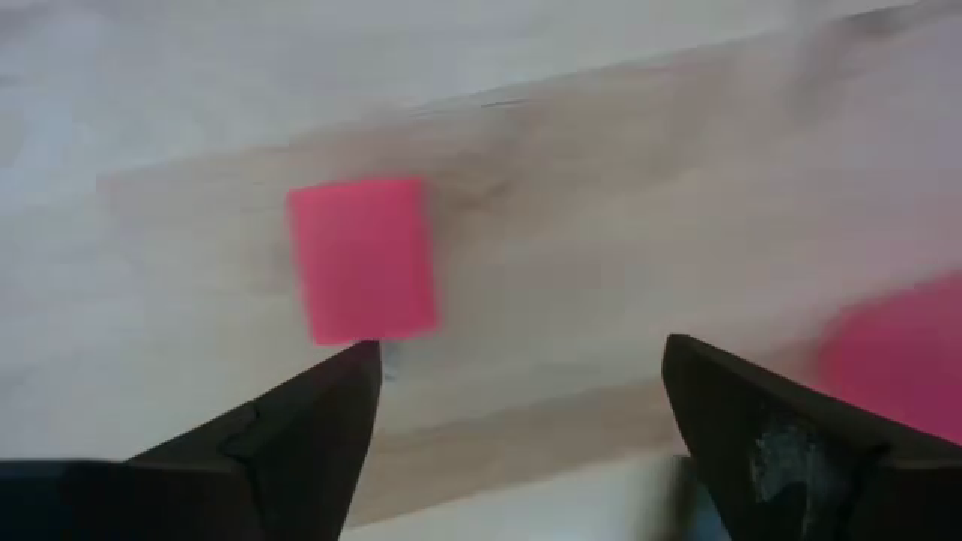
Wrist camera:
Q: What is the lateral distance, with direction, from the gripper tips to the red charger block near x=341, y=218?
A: 0.044 meters left
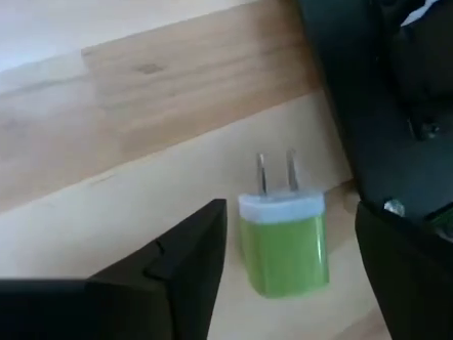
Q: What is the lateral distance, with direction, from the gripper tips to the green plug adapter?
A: 0.003 meters left
